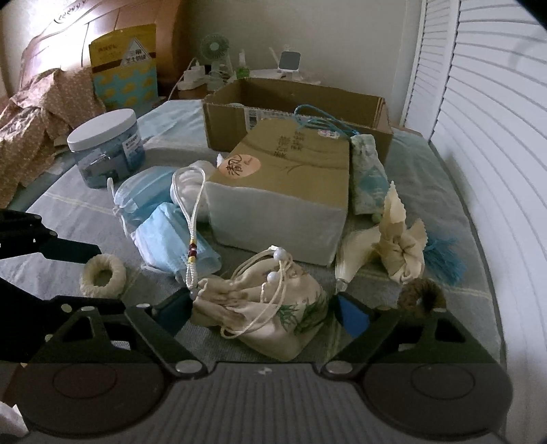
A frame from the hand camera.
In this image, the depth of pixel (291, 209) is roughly 16 cm.
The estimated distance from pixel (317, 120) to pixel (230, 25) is 91 cm.
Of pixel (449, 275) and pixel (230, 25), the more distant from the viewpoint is pixel (230, 25).
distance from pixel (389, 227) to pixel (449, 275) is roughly 8 cm
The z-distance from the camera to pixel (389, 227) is 17 cm.
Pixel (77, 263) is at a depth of 19 cm.
